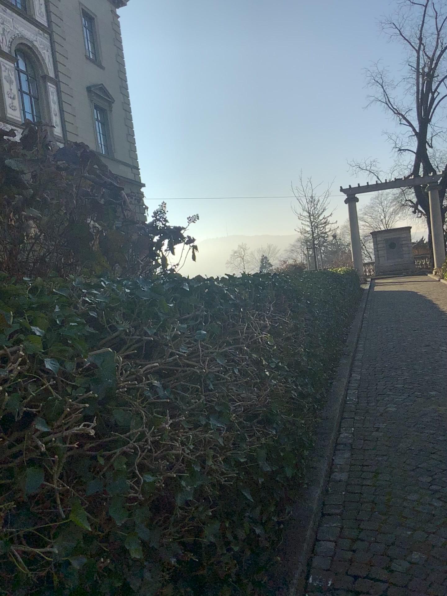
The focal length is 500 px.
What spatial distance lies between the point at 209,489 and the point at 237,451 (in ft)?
1.62

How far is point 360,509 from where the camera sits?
306cm

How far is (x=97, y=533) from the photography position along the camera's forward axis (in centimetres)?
116

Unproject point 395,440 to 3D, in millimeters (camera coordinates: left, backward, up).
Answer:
(-1427, -4078, -1223)

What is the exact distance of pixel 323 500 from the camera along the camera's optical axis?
127 inches

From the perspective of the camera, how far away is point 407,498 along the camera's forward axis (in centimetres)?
313

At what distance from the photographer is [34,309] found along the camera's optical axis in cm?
137

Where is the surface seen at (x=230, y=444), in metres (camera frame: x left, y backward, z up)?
(-0.03, -2.10, -0.65)

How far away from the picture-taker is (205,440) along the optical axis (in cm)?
187

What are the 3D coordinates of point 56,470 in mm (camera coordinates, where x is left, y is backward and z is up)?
(371, -1102, -398)

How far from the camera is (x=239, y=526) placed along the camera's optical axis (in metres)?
1.90

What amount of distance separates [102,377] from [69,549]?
47 centimetres

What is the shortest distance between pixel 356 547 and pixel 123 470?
190cm

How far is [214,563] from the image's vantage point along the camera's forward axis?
1.71 metres

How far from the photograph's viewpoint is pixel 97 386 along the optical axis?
1.39 meters
